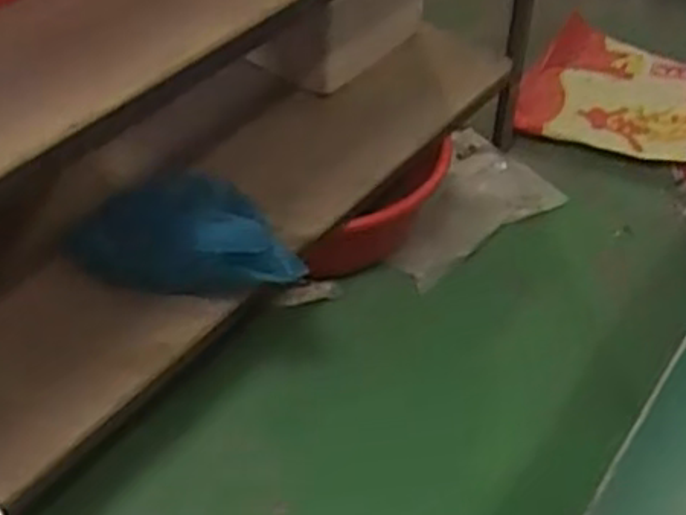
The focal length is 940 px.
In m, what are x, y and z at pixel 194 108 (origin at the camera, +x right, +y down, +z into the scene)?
(-0.230, -0.230, 1.463)

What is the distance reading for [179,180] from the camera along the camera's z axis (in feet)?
3.958

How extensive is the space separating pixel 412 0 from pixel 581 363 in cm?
60.6

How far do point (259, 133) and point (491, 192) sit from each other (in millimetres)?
447

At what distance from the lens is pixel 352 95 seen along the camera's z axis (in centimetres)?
142.2

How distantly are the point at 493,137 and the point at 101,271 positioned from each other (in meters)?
0.776

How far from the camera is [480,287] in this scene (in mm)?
1511

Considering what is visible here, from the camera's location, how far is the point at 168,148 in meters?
1.468

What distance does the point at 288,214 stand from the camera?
4.483ft

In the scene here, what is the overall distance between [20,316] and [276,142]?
0.470 metres

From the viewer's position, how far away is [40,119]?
794 millimetres

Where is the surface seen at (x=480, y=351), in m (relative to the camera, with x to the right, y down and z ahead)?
(0.208, 0.141, 1.417)

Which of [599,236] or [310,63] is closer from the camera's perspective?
[310,63]

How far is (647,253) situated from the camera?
1541 millimetres

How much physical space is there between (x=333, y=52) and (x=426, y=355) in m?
0.472

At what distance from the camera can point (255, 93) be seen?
1475 millimetres

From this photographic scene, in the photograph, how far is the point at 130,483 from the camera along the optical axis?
4.095ft

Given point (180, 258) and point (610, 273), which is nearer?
point (180, 258)

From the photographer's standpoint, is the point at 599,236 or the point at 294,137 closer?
the point at 294,137

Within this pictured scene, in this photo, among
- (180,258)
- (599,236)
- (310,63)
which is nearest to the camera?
(180,258)

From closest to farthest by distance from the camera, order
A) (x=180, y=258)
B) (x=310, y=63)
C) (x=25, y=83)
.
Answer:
(x=25, y=83), (x=180, y=258), (x=310, y=63)

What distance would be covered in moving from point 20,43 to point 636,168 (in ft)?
3.521

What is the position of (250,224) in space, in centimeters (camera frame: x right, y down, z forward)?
(-11.1, -4.0, 113.9)
